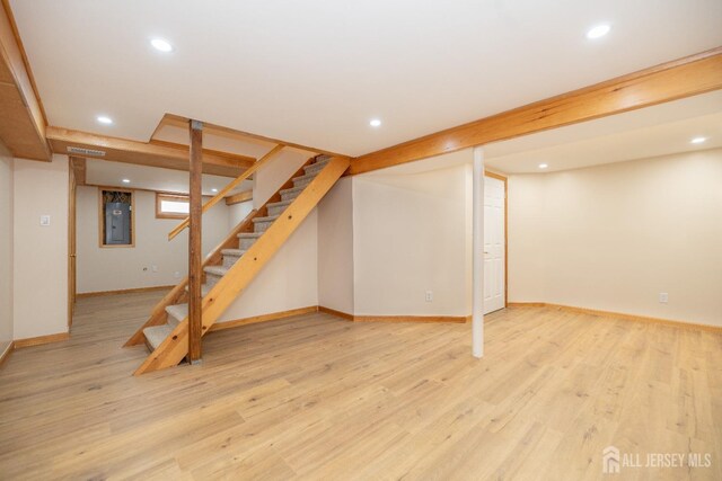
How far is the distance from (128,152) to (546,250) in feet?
21.0

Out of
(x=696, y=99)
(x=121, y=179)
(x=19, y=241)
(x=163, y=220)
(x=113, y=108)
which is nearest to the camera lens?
(x=696, y=99)

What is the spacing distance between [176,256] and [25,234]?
4.07 metres

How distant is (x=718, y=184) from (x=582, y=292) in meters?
2.12

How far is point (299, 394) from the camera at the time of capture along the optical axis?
2410 mm

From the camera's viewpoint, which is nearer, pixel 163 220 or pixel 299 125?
pixel 299 125

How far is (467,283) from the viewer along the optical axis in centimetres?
441

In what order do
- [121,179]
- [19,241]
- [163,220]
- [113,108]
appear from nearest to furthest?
[113,108] → [19,241] → [121,179] → [163,220]

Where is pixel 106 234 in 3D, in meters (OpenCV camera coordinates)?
(-5.65, -0.13, 6.64)

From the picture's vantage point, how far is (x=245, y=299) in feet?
14.5

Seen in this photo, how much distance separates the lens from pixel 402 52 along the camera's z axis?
1.84 m

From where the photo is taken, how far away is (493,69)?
2.03m

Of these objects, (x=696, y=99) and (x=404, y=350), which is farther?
(x=404, y=350)

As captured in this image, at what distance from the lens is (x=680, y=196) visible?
13.4 feet

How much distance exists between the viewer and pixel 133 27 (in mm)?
1631

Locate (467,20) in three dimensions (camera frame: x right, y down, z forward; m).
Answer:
(0.56, -1.16, 1.57)

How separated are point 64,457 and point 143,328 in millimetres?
2088

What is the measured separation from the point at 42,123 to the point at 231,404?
124 inches

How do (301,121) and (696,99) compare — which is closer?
(696,99)

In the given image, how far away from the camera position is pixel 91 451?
5.86ft

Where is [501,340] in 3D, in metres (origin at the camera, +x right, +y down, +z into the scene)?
(1.69, 1.21, 3.60)

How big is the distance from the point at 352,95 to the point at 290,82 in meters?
0.49

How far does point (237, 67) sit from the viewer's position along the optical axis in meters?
2.01
